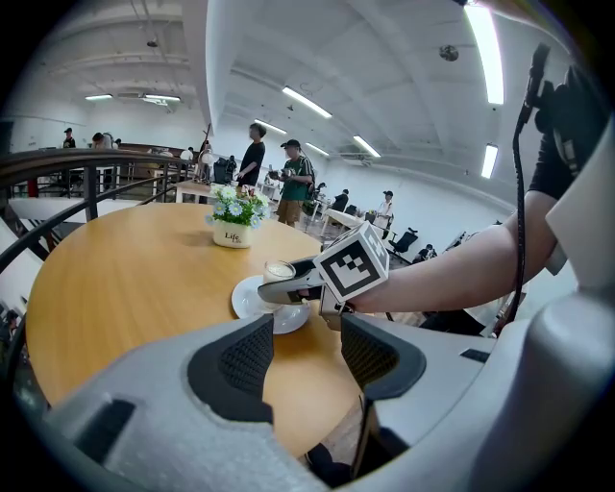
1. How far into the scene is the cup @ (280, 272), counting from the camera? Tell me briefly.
Approximately 24.6 cm.
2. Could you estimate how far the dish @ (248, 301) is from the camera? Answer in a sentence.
Its depth is about 24.8 cm.
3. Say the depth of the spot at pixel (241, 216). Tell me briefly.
Roughly 38.1 cm from the viewpoint.
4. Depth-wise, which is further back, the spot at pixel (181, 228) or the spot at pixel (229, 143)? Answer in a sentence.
The spot at pixel (229, 143) is further away.
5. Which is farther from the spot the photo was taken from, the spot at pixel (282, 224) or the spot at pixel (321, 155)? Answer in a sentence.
The spot at pixel (321, 155) is more distant.
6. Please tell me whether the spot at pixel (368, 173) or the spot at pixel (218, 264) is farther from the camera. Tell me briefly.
Farther: the spot at pixel (368, 173)
